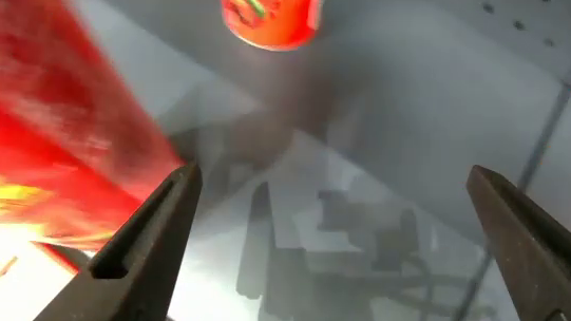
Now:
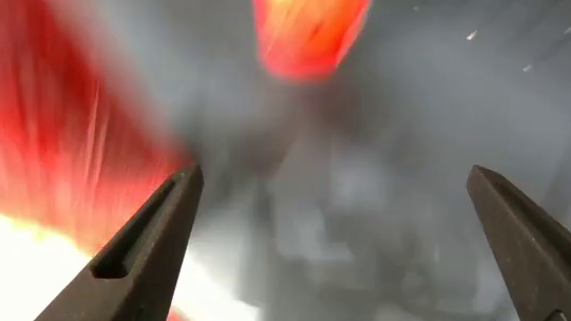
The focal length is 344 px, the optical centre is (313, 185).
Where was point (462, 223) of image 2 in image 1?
[461, 213]
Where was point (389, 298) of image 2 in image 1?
[387, 289]
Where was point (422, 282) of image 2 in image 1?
[420, 273]
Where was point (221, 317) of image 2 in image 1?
[219, 309]
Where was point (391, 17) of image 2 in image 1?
out of view
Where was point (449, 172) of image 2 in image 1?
[448, 162]
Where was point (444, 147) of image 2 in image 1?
[444, 136]
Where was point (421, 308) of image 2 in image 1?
[419, 299]
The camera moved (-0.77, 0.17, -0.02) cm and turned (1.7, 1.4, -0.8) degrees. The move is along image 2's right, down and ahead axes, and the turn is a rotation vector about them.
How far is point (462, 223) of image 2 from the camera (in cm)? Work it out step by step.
Same point in image 1: (461, 213)
Lens distortion: small
Corrected for the turn = (461, 213) rotated by (-1.7, -1.4, 0.8) degrees = (451, 225)
Parallax in x = 451 - 462 = -11 px
Pixels from centre = 451 - 313 = 138 px
Depth = (focal length · move right - pixels from centre · move ahead) / parallax = (344 · (-0.77) - 138 · (-0.02)) / (-11) = (-264.88 - (-2.76)) / (-11) = -262.12 / (-11) = 23.8 cm
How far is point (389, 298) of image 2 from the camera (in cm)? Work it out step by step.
Same point in image 1: (387, 289)
Lens distortion: small
Corrected for the turn = (387, 289) rotated by (-1.7, -1.4, 0.8) degrees = (377, 301)
Parallax in x = 377 - 389 = -12 px
Pixels from centre = 377 - 313 = 64 px
Depth = (focal length · move right - pixels from centre · move ahead) / parallax = (344 · (-0.77) - 64 · (-0.02)) / (-12) = (-264.88 - (-1.28)) / (-12) = -263.6 / (-12) = 22.0 cm
